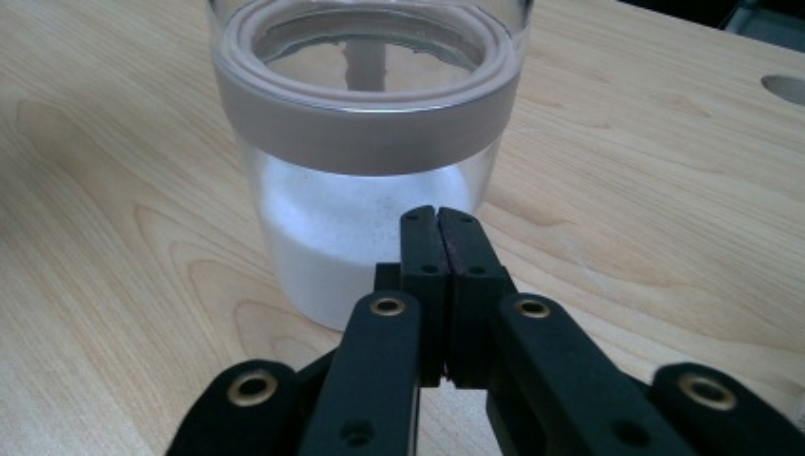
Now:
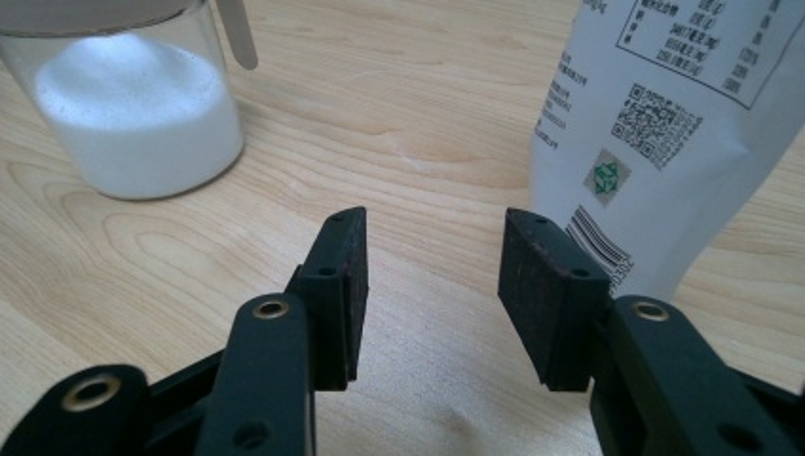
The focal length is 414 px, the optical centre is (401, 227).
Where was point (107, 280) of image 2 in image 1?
hidden
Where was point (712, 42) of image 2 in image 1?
out of view
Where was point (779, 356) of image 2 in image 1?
out of view
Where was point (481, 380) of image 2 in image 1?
out of view
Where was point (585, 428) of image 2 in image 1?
out of view
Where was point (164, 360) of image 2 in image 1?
out of view
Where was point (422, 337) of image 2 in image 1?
out of view
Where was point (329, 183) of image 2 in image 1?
hidden
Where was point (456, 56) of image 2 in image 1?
[624, 118]
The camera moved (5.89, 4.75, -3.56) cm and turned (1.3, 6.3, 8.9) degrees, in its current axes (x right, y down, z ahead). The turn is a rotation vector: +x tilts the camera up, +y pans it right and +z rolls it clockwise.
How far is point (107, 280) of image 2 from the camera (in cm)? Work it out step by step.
Same point in image 1: hidden, so can't triangulate
Depth: about 15.8 cm
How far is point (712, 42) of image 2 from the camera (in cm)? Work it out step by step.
Same point in image 1: out of view, so can't triangulate
Depth: about 8.7 cm
